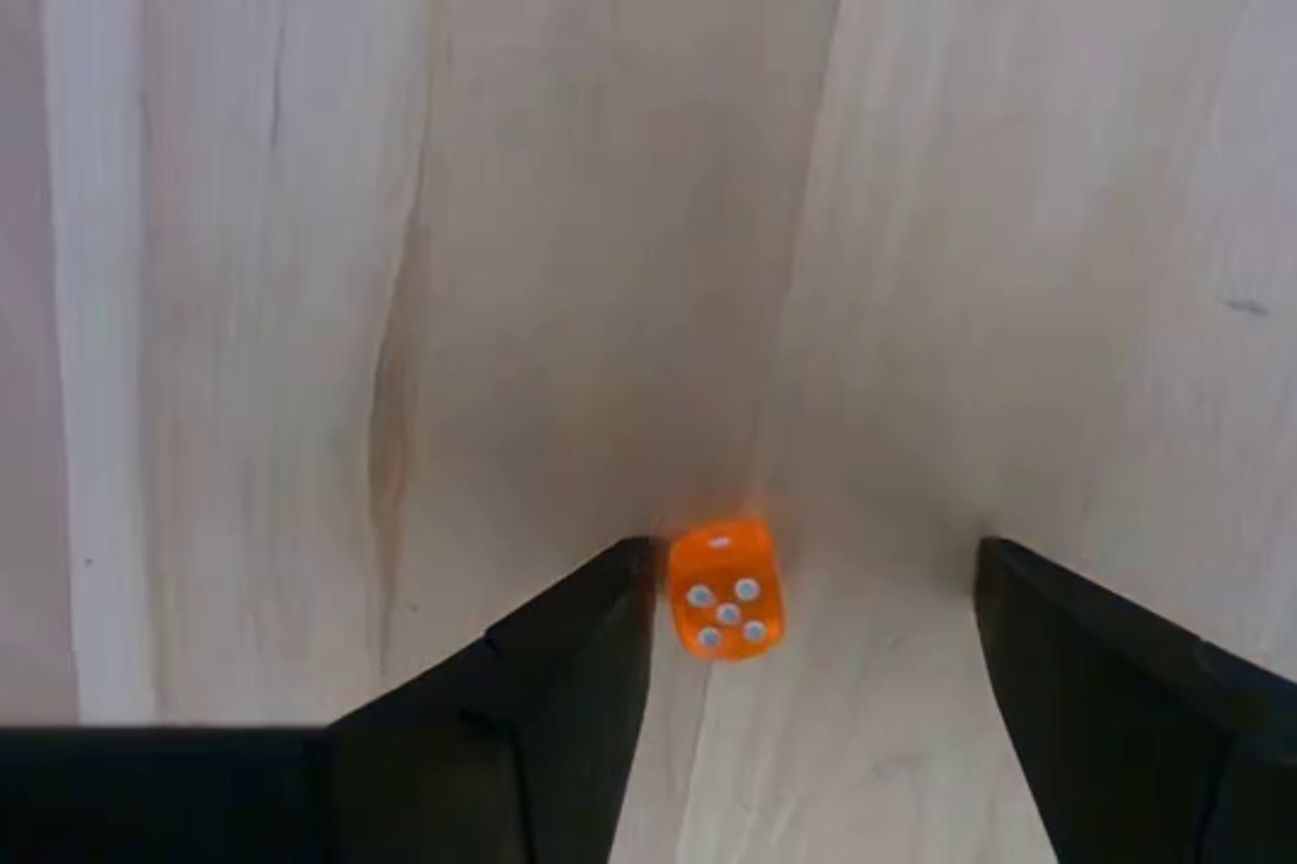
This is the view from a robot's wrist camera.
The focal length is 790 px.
- Determine whether the small orange die is narrower than 3.5 centimeters.
a: Yes
b: No
- a: Yes
